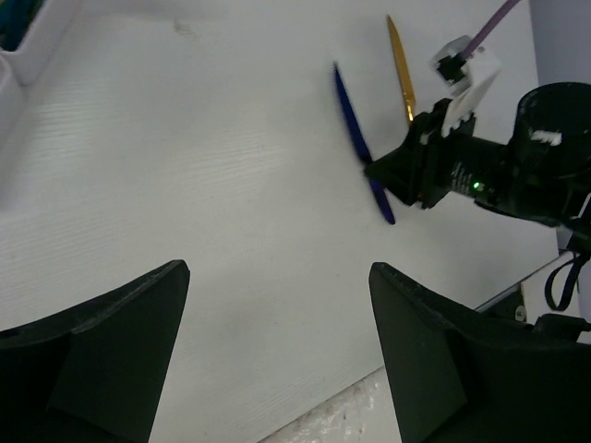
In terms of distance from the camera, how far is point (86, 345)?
0.253 ft

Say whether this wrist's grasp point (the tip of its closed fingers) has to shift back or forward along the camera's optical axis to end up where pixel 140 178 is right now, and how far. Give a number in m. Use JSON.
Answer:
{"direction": "forward", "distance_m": 0.179}

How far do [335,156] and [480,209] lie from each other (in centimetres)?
28.6

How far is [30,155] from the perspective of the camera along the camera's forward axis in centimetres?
28.8

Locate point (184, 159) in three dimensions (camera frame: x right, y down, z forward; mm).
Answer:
(-104, -65, 347)

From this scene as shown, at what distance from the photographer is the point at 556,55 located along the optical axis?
2.113 feet

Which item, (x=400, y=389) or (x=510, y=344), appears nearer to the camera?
(x=510, y=344)

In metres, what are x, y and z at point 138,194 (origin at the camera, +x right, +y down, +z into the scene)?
(-0.140, -0.030, 0.329)

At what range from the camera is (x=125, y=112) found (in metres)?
0.320

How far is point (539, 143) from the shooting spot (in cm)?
25.6

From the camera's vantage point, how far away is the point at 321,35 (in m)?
0.415

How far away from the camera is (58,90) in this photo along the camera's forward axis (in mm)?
296

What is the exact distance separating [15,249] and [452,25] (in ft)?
1.974

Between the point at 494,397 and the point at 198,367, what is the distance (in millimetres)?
345

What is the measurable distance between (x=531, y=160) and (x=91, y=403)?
313 millimetres

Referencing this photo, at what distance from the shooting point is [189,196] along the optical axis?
0.350m

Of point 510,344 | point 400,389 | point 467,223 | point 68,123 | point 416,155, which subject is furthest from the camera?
point 467,223

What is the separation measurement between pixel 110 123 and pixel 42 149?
57mm

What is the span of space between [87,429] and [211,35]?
1.192ft

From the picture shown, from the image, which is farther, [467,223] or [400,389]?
[467,223]

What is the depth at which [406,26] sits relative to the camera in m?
0.478

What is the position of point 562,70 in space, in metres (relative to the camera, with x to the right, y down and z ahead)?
(0.487, -0.281, 0.641)

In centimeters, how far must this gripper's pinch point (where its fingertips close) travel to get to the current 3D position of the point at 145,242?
22.5

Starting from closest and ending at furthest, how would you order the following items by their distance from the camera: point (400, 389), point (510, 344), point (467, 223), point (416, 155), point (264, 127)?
point (510, 344)
point (400, 389)
point (416, 155)
point (264, 127)
point (467, 223)

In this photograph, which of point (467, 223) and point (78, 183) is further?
point (467, 223)

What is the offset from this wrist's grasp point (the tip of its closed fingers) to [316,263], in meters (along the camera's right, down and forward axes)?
(0.034, 0.026, 0.274)

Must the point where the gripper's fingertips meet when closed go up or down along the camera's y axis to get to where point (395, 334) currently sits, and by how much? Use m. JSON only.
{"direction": "down", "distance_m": 0.017}
